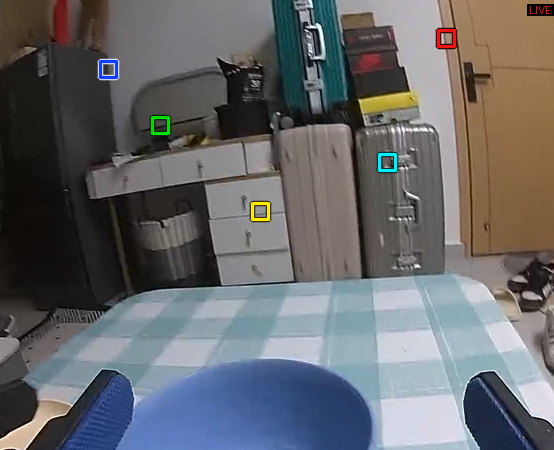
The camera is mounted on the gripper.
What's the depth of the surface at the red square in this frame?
~1.86m
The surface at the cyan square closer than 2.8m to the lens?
yes
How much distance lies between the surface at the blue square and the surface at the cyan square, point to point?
~1.77m
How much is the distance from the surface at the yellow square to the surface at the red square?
~1.34m
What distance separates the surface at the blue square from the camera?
~2.23m
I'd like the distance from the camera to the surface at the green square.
~2.19m
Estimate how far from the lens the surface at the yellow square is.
~1.76m
